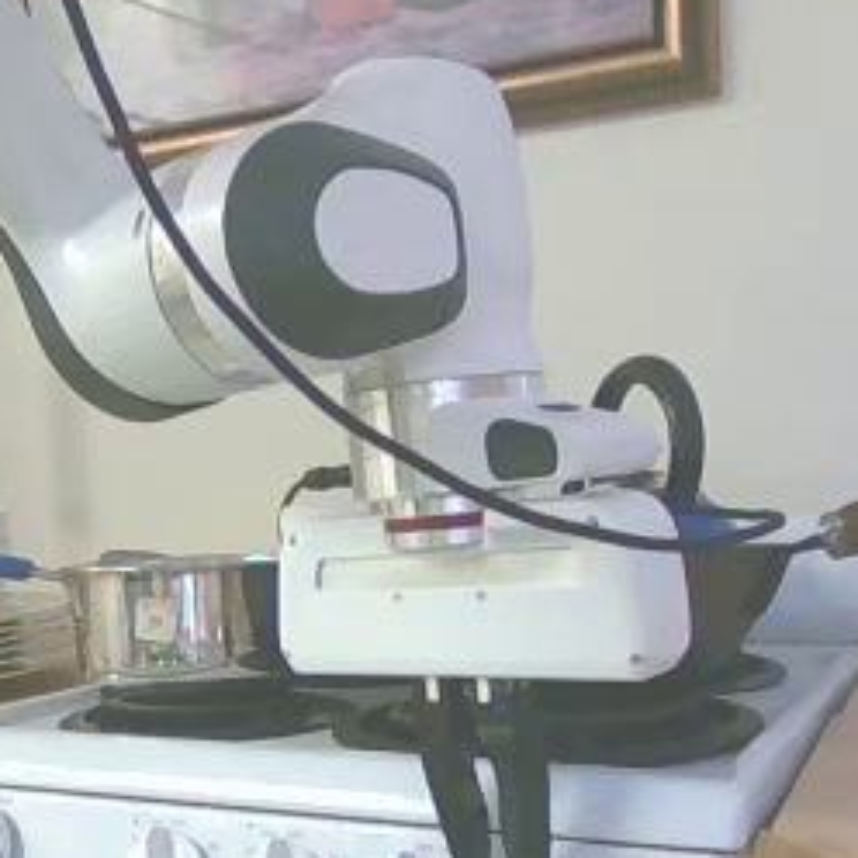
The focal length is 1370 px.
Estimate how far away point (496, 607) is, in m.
0.57
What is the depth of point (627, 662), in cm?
52.8
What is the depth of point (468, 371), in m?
0.55
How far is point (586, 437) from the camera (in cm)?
51.9
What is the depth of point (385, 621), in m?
0.61
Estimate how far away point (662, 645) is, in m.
0.53
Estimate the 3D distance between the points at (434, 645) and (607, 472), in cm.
11.2
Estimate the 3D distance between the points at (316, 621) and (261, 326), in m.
0.18
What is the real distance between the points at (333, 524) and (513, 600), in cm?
10.1
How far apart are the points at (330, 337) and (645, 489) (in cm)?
14.7
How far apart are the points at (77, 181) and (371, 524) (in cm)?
18.8
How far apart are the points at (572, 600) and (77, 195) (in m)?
0.26
